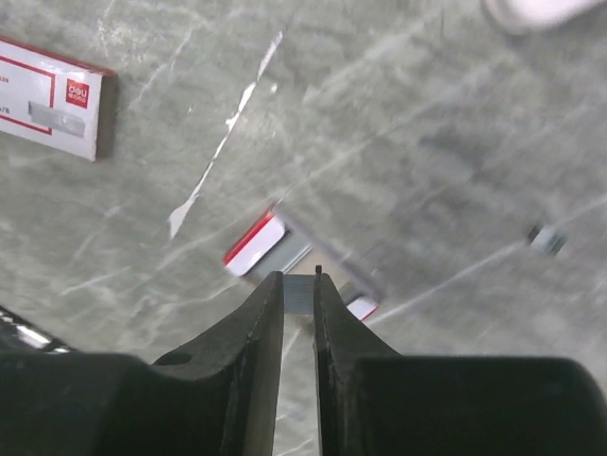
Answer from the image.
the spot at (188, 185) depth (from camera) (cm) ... 19.9
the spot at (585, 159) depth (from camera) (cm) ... 16.7
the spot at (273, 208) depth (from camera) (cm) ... 19.1
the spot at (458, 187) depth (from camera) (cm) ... 17.9
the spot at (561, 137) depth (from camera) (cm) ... 16.5
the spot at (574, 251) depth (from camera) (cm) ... 18.2
